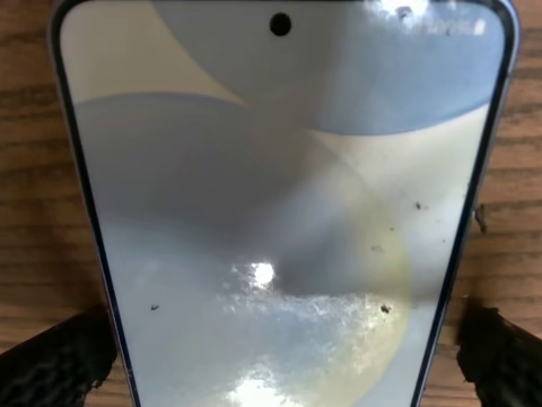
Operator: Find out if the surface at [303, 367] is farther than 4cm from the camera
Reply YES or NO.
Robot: YES.
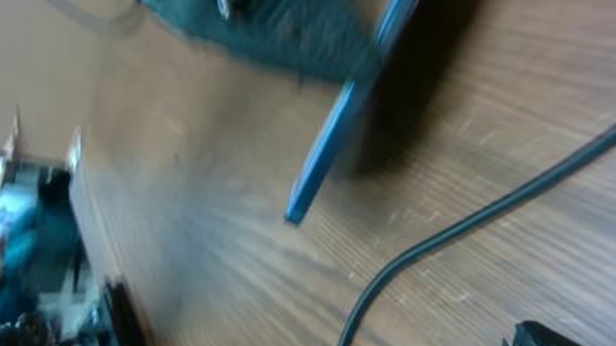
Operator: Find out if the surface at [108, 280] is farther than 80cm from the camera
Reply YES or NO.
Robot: NO.
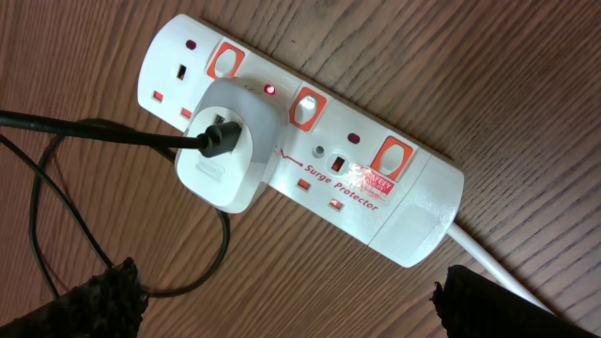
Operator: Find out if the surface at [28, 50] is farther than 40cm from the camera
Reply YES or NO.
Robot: NO.
